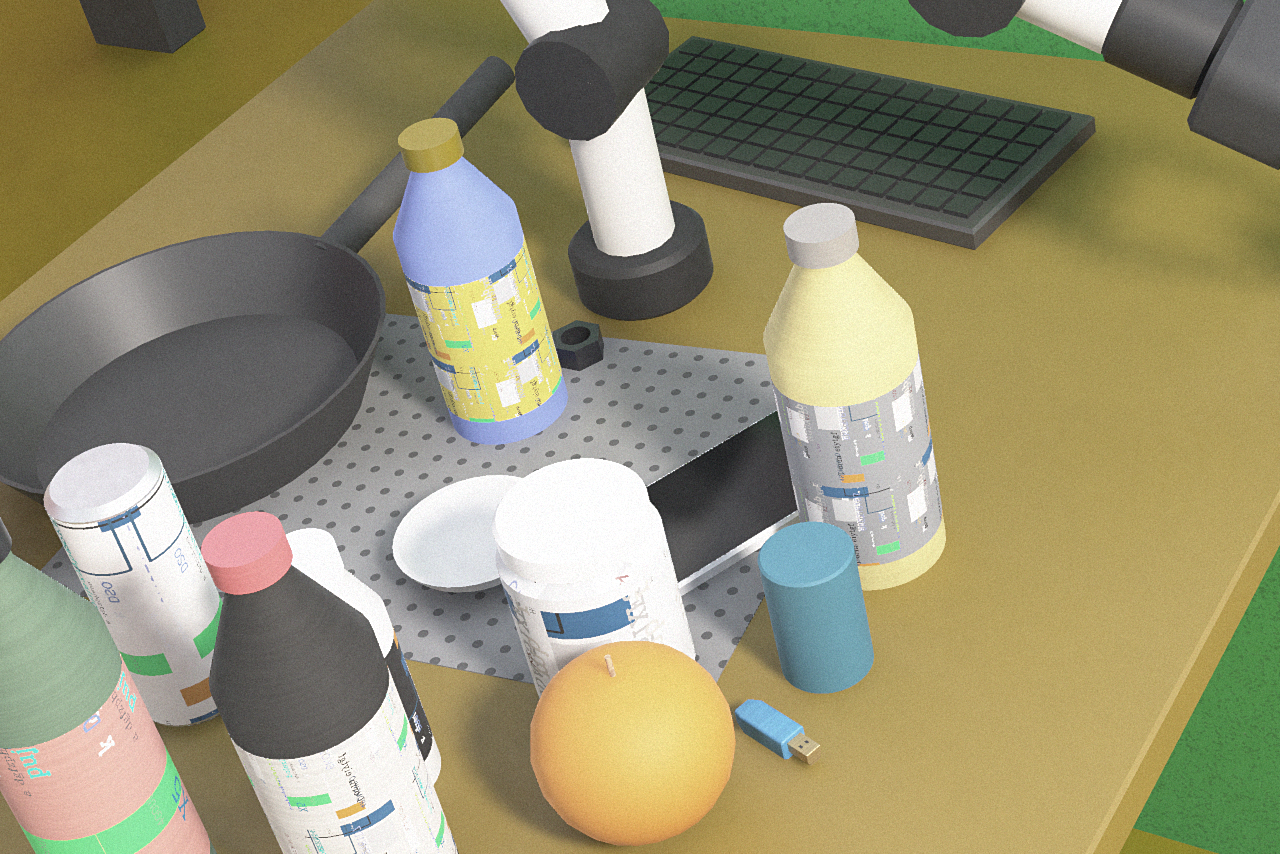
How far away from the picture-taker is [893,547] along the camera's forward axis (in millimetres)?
949

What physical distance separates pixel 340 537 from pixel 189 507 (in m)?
0.083

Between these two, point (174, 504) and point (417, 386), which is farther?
point (417, 386)

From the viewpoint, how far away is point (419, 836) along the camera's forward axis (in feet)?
2.718

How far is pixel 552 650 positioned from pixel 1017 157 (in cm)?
46.0

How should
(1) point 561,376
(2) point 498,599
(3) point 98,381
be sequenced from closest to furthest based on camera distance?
1. (2) point 498,599
2. (1) point 561,376
3. (3) point 98,381

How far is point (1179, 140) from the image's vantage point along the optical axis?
1.206m

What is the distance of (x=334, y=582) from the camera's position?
2.804 ft

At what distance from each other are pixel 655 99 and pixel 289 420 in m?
0.336

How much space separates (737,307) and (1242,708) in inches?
25.72

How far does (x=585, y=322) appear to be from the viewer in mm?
1156

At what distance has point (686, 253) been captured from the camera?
1158mm

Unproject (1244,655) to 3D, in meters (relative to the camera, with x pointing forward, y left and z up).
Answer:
(1.562, -0.446, -0.169)

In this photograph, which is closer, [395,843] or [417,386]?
[395,843]

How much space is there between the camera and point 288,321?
1.237 metres

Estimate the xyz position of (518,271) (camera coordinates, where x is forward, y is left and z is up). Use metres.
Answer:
(1.061, 0.061, 0.078)

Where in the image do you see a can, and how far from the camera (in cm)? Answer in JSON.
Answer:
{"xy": [141, 574], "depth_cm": 92.5}

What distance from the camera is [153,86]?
3.257m

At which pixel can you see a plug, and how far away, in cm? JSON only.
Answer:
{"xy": [776, 731], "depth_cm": 89.1}
